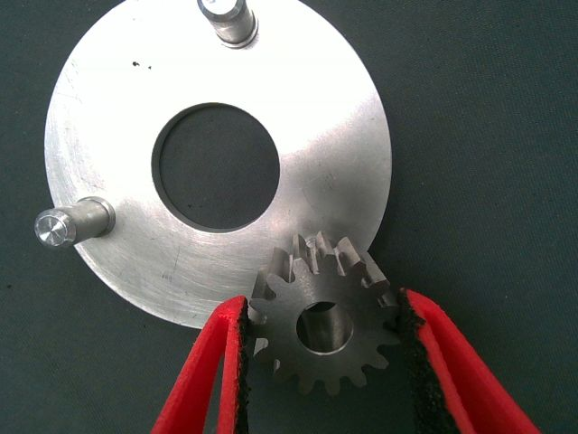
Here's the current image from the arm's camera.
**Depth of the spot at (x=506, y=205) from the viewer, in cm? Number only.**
14.2

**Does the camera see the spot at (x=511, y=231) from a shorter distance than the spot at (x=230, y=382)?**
No.

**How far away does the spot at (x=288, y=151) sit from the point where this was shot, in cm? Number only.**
13.2

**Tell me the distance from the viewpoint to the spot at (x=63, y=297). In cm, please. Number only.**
15.2

